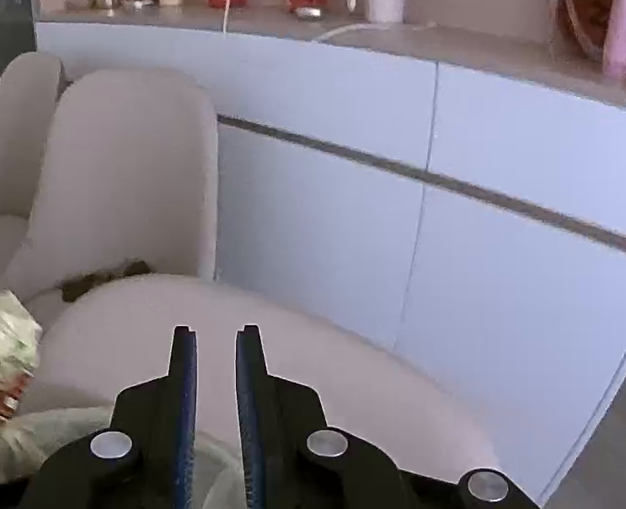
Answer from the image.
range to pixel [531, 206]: 74 centimetres
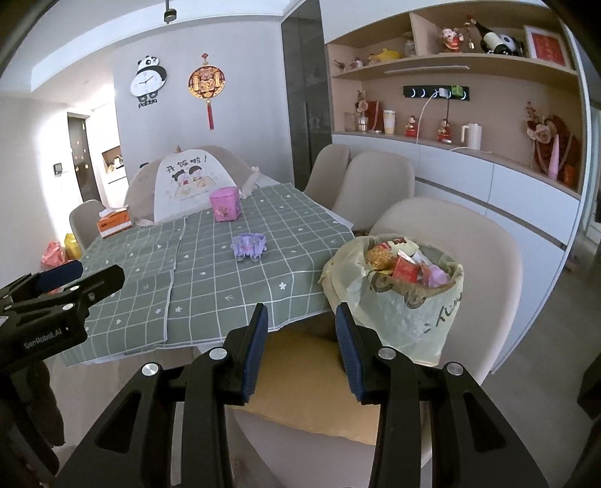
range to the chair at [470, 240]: 37 centimetres
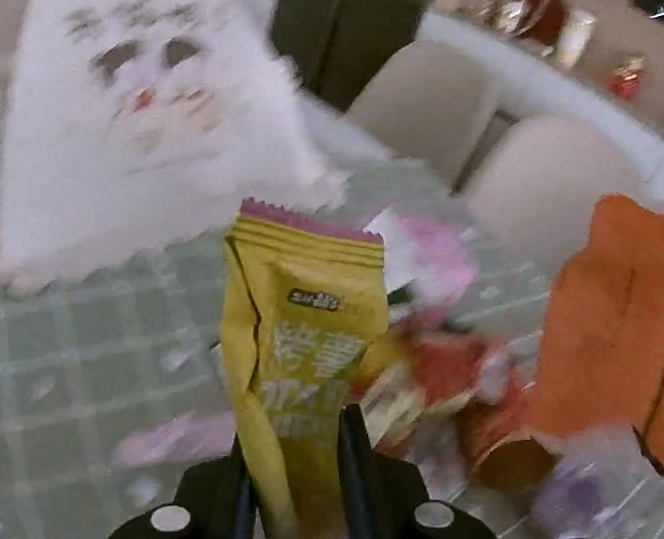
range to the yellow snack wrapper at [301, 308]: 10 centimetres
